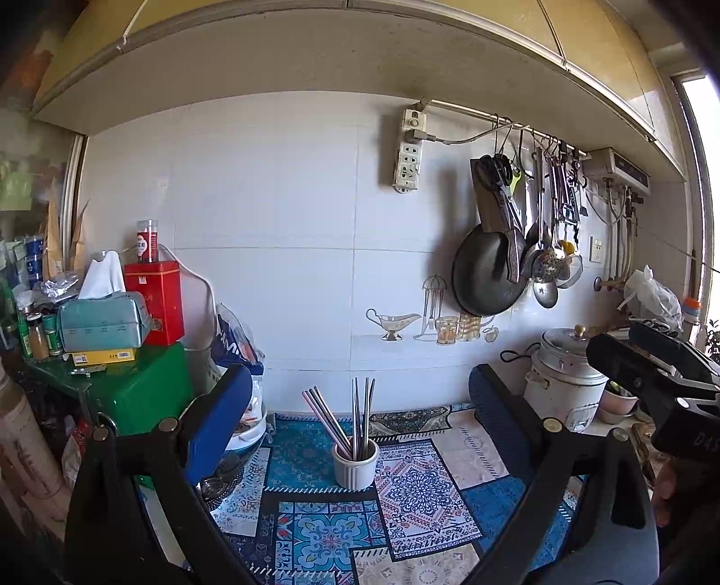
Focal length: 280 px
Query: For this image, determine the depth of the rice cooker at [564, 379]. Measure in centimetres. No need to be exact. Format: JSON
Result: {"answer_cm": 52}
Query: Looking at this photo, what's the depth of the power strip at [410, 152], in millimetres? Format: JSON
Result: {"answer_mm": 559}
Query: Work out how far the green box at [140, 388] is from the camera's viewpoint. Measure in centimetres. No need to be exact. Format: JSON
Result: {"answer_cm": 37}
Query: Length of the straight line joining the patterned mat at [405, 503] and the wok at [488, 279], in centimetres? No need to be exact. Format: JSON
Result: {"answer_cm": 52}
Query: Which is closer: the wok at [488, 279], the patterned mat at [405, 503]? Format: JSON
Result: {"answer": "patterned mat"}
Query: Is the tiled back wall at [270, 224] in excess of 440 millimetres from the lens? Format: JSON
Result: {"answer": true}
